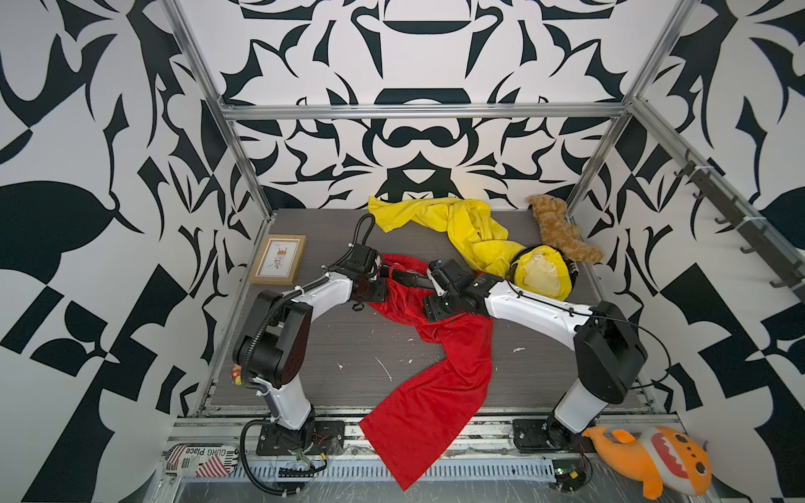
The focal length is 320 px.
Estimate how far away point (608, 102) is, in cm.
94.2
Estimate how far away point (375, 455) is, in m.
0.731
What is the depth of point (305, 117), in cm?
96.8
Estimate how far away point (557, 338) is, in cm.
51.5
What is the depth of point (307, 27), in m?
0.785
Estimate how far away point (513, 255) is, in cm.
103.0
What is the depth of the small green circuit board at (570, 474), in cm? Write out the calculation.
Physical size ≈ 6.7 cm
Edges: (555, 475), (585, 473)
Size in pixels = sqrt((585 - 555)^2 + (475 - 473)^2) = 30 px
Distance = focal length * physical size / size in pixels = 320 * 6.7 / 30 = 71.5 cm
